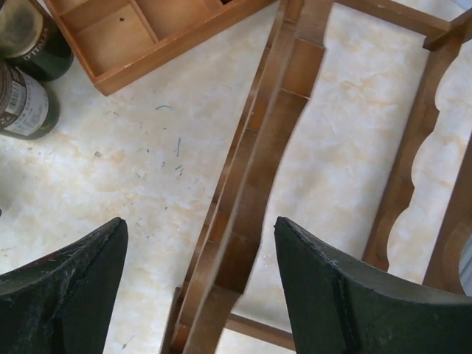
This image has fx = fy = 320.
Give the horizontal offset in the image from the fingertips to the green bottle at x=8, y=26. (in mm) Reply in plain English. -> Taken left-right from the claw, the green bottle at x=8, y=26 is located 172mm left.
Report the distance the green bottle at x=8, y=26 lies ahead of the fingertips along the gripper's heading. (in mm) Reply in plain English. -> To be level with the green bottle at x=8, y=26, the gripper must still advance 201mm.
